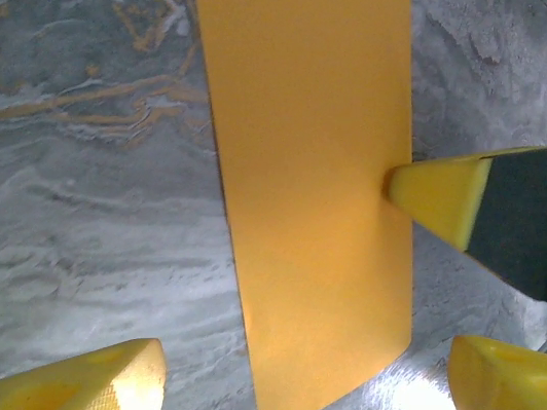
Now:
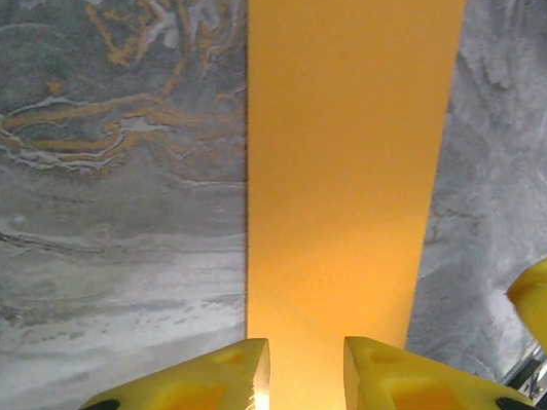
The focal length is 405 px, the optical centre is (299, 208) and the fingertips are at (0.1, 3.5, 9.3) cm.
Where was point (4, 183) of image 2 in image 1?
[58, 152]
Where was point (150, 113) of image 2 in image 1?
[170, 91]
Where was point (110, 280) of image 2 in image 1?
[145, 237]
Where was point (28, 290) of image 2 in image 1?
[79, 244]
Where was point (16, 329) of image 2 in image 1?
[72, 278]
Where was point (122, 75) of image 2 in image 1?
[145, 59]
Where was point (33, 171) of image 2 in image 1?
[79, 141]
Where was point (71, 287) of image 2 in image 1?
[114, 243]
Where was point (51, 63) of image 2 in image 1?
[88, 51]
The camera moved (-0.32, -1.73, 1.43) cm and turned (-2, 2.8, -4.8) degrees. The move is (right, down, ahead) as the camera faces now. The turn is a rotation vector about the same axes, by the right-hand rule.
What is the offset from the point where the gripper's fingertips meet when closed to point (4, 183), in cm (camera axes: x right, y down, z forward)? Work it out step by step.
Same point in image 1: (58, 152)
Lens distortion: small
Without the rotation = (58, 152) rotated by (2, -2.8, 4.8) degrees = (35, 114)
Parallax in y = 114 - 183 = -69 px
Pixels from centre = 114 - 208 = -94 px
Depth = (focal length × move down - pixels from centre × move ahead) / parallax = (405 × (-1.73) - (-94) × 1.43) / (-69) = (-700.65 - (-134.42)) / (-69) = -566.23 / (-69) = 8.2 cm
Right of the camera = (x - centre x) × depth / focal length = (4 - 299) × 8.2 / 405 = -6.0 cm
Down from the camera = (y - centre y) × depth / focal length = (183 - 208) × 8.2 / 405 = -0.5 cm
Offset = (right, down, depth) - fingertips = (-6.0, -0.5, 8.2) - (0.1, 3.5, 9.3) = (-6.1, -4.0, -1.1) cm
Between the fingers? no
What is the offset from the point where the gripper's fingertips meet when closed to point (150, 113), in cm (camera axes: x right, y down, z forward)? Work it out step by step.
Same point in image 1: (170, 91)
Lens distortion: small
Without the rotation = (170, 91) rotated by (2, -2.8, 4.8) degrees = (157, 62)
Parallax in y = 62 - 113 = -51 px
Pixels from centre = 62 - 208 = -146 px
Depth = (focal length × move down - pixels from centre × move ahead) / parallax = (405 × (-1.73) - (-146) × 1.43) / (-51) = (-700.65 - (-208.78)) / (-51) = -491.87 / (-51) = 9.6 cm
Right of the camera = (x - centre x) × depth / focal length = (150 - 299) × 9.6 / 405 = -3.5 cm
Down from the camera = (y - centre y) × depth / focal length = (113 - 208) × 9.6 / 405 = -2.3 cm
Offset = (right, down, depth) - fingertips = (-3.5, -2.3, 9.6) - (0.1, 3.5, 9.3) = (-3.6, -5.8, 0.3) cm
Between the fingers? no
